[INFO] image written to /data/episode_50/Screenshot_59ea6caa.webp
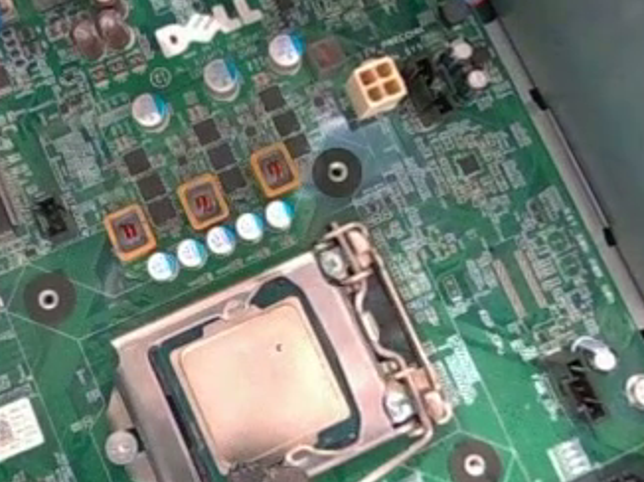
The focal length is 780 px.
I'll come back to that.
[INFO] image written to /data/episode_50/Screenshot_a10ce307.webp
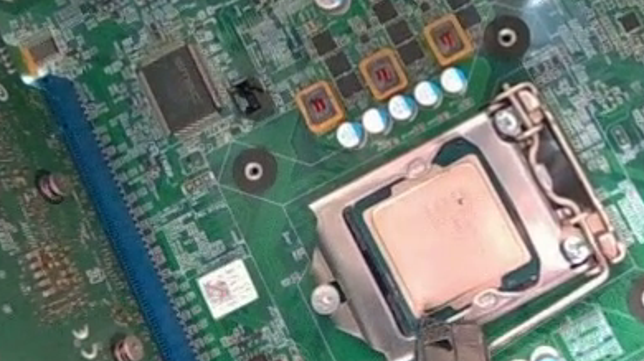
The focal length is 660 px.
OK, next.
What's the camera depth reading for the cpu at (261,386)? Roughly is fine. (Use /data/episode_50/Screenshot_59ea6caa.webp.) 18 cm
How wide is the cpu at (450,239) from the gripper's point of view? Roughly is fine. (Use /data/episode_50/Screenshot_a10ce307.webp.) 3 cm
